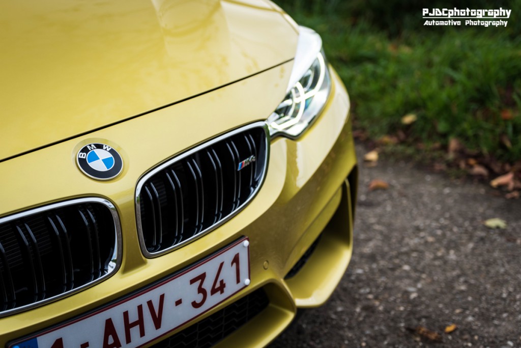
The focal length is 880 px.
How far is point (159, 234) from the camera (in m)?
1.549
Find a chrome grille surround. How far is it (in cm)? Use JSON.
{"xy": [198, 178], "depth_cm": 160.0}
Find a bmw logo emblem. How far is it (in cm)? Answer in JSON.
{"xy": [99, 161], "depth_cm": 149.8}
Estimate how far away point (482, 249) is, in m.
2.366
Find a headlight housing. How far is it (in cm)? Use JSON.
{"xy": [302, 88], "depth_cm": 190.1}
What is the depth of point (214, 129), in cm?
161.4
